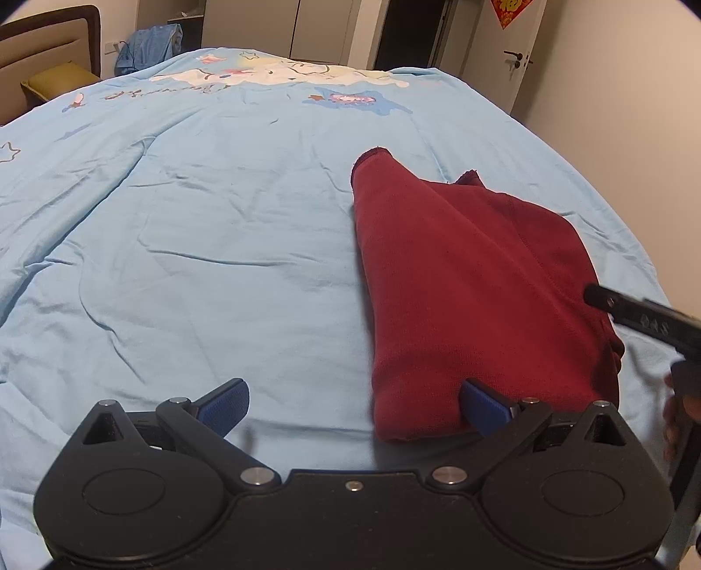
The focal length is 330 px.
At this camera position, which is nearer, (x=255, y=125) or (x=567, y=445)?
(x=567, y=445)

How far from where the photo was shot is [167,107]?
0.508 meters

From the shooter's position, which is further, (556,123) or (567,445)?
(556,123)

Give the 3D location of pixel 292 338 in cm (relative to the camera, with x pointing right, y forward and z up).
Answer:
(-3.9, 19.8, -2.1)

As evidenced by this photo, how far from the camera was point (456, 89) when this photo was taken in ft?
3.121

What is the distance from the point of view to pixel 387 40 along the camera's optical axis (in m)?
2.930

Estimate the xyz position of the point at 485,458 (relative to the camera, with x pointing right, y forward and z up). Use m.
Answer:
(0.030, 0.065, -0.035)

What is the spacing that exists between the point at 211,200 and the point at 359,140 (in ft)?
0.881

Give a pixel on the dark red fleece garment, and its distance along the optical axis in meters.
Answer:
(465, 281), 0.186 meters

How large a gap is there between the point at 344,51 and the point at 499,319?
8.920 feet

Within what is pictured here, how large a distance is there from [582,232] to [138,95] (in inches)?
41.10

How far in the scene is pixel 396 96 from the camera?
0.776 meters

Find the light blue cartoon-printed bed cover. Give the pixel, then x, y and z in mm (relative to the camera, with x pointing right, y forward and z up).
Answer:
[210,246], at (-117, 243, 46)

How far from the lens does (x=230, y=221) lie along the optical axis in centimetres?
27.0

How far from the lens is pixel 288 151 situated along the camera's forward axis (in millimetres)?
395

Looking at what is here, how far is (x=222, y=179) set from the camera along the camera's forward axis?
319mm

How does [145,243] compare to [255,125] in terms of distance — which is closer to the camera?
[145,243]

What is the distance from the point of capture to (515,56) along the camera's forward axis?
4.792 ft

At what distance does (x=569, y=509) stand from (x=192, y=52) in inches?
67.96
